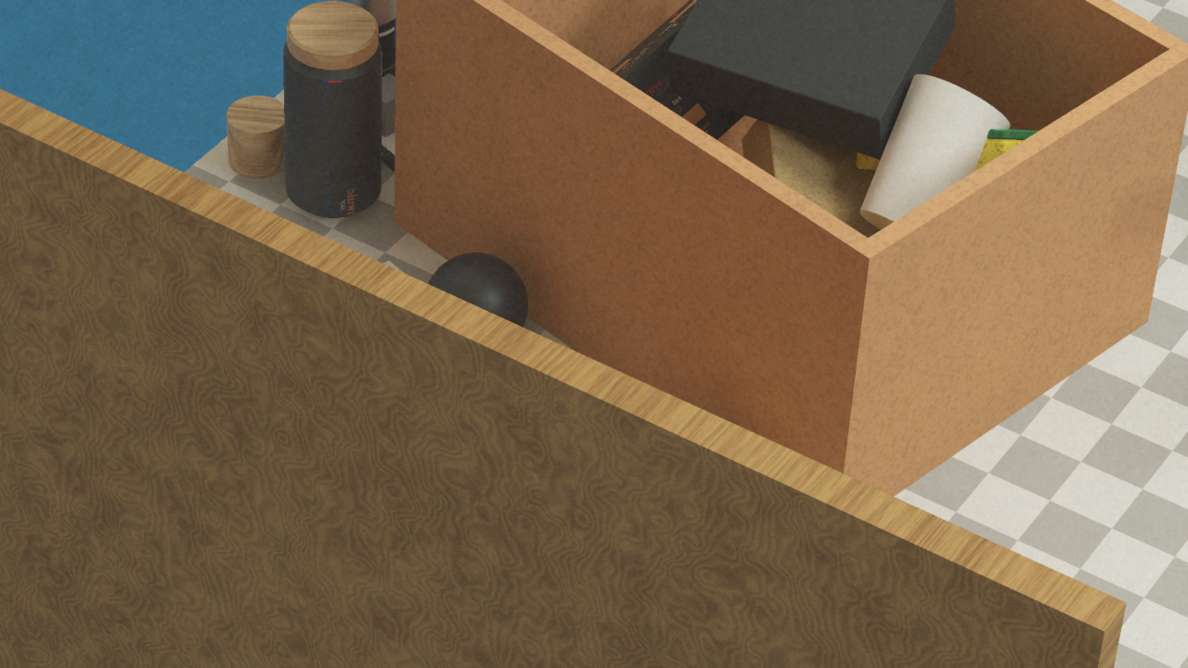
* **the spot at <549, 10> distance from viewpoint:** 2.4 meters
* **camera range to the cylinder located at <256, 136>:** 2.4 meters
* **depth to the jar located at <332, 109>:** 2.3 meters
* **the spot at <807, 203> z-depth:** 2.1 meters
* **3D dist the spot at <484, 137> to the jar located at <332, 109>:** 0.1 meters
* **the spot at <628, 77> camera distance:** 2.3 meters
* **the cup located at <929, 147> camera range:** 2.2 meters
